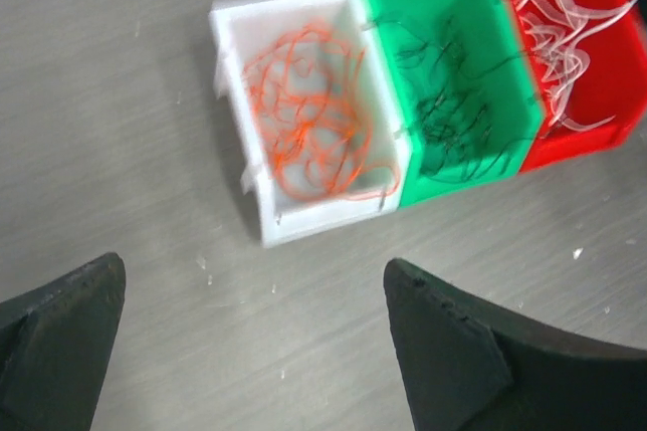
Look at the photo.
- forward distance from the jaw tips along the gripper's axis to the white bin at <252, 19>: 235 millimeters.
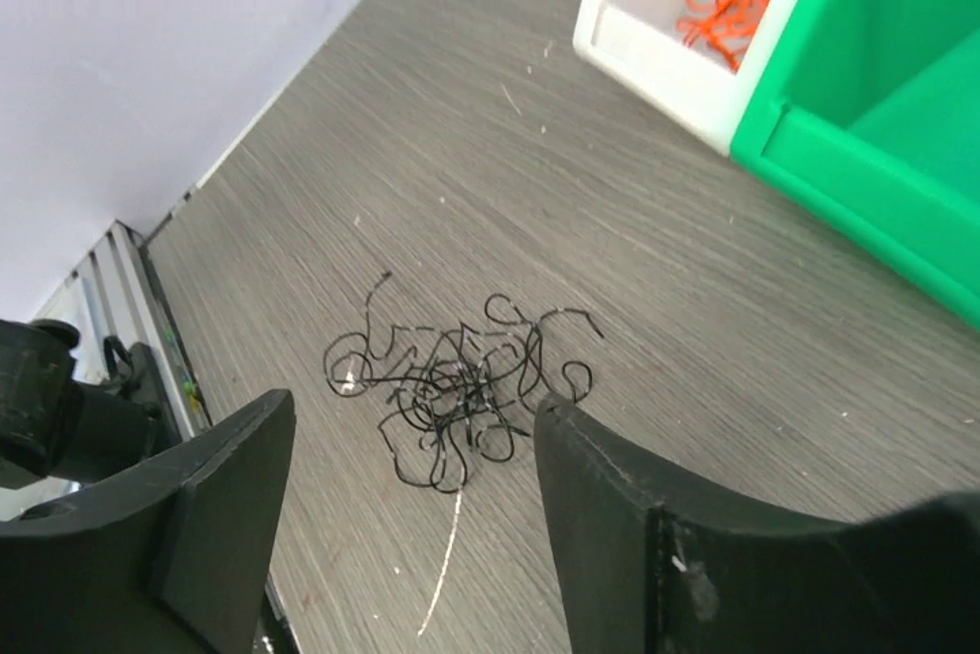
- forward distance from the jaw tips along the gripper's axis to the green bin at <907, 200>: 71 millimeters.
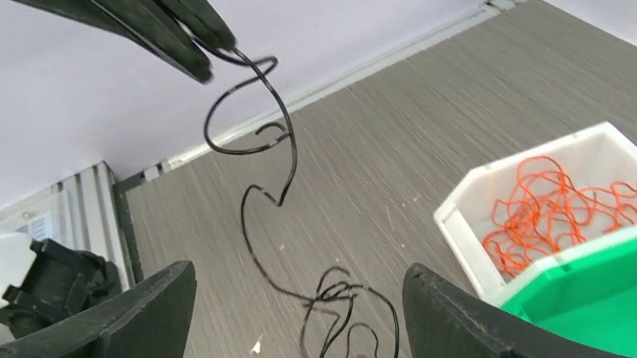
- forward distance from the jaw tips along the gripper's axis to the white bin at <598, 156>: 237 millimeters.
